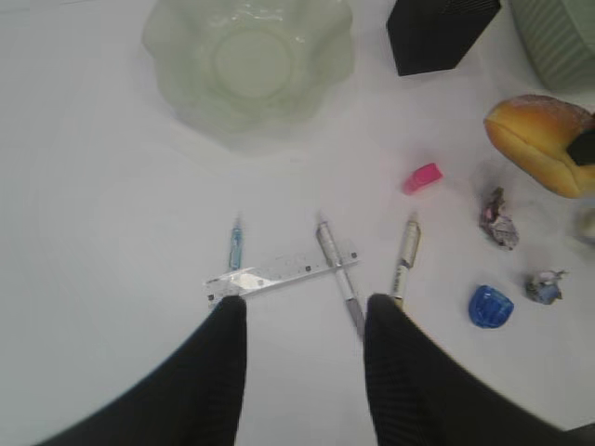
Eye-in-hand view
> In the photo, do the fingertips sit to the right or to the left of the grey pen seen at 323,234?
left
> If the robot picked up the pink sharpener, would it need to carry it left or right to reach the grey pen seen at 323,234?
left
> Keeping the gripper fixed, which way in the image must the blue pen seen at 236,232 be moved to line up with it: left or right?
right
